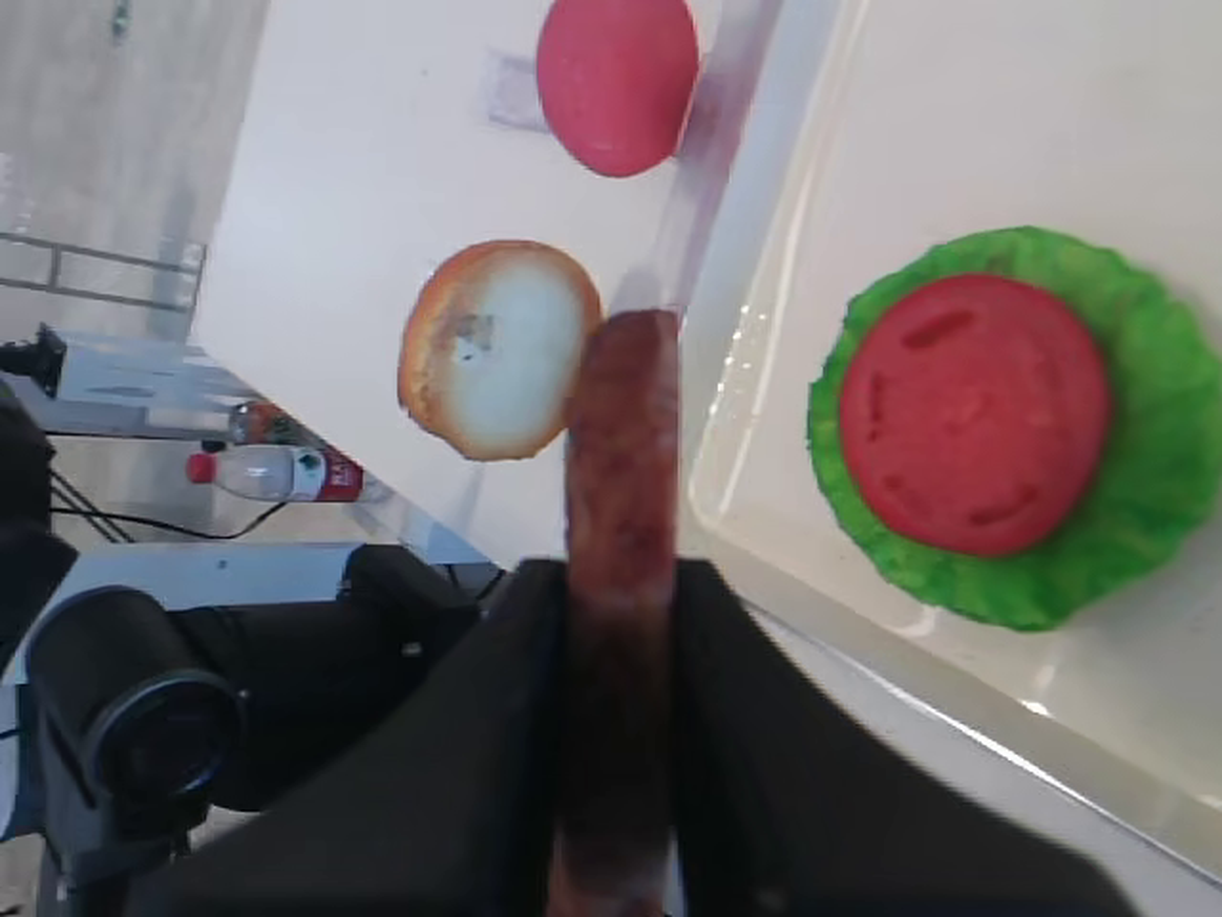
**Question:** Determine whether the tomato slice located at (x=974, y=396) is wider than 4 centimetres.
**Answer:** yes

**Question:** At what distance from the camera does the tomato slice located at (x=974, y=396) appear? (in centimetres) Roughly is fine. Write numbers in words.
**Answer:** twenty-eight centimetres

